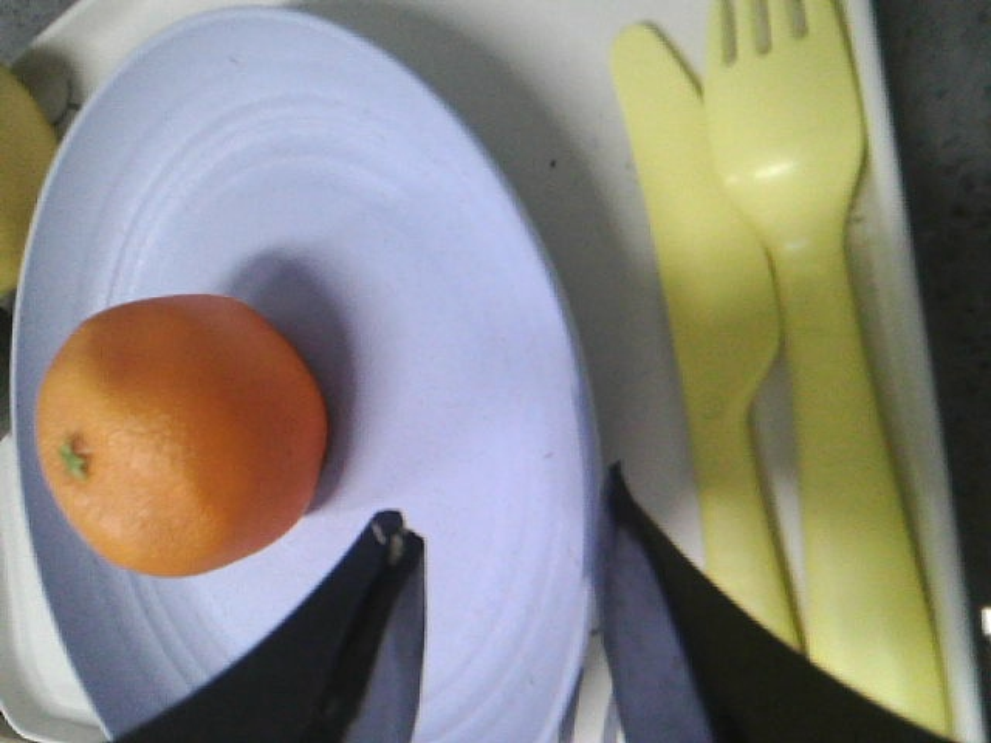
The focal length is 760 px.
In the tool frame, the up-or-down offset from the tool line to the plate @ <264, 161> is 5 cm up.
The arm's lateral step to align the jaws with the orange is 7 cm left.
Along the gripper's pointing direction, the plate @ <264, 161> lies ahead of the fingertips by 12 cm.
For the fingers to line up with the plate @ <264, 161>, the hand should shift 7 cm left.
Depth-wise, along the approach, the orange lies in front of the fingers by 5 cm.
